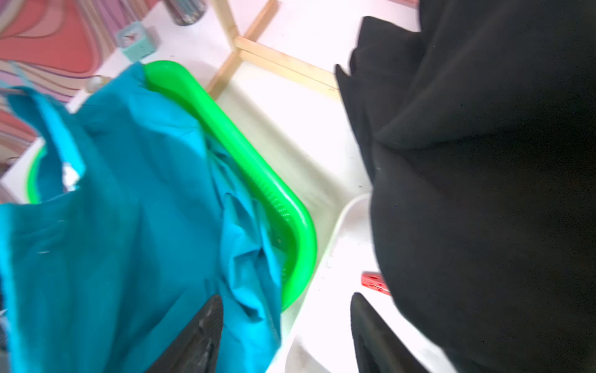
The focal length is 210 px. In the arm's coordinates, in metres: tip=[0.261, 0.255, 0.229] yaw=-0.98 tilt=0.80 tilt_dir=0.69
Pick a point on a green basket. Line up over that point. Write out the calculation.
Green basket: at (170, 79)
Where the gripper would land: (306, 282)
Error right in the image: about -0.207 m
Error up in the image: about 0.273 m
Image right, in the arm's axes = (cos(yaw), sin(yaw)) = (cos(-0.98), sin(-0.98)) = (0.557, -0.830)
Image up, in the arm's axes = (-sin(yaw), cos(yaw)) = (0.830, 0.557)
Move = error right * image right + error up * image up = -0.207 * (0.557, -0.830) + 0.273 * (0.830, 0.557) = (0.111, 0.324) m
New position = tip + move = (0.261, 0.255) + (0.111, 0.324) = (0.372, 0.579) m
Distance to move = sqrt(0.111^2 + 0.324^2) = 0.342 m
Lined up already (within 0.02 m)? 0.342 >= 0.02, so no
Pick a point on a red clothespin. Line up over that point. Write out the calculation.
Red clothespin: at (373, 281)
Where the gripper would land: (306, 282)
Error right in the image: about 0.089 m
Error up in the image: about -0.003 m
Image right, in the arm's axes = (cos(yaw), sin(yaw)) = (cos(-0.98), sin(-0.98)) = (0.557, -0.830)
Image up, in the arm's axes = (-sin(yaw), cos(yaw)) = (0.830, 0.557)
Move = error right * image right + error up * image up = 0.089 * (0.557, -0.830) + (-0.003) * (0.830, 0.557) = (0.047, -0.076) m
New position = tip + move = (0.261, 0.255) + (0.047, -0.076) = (0.308, 0.179) m
Distance to move = sqrt(0.047^2 + (-0.076)^2) = 0.089 m
Lined up already (within 0.02 m)? 0.089 >= 0.02, so no
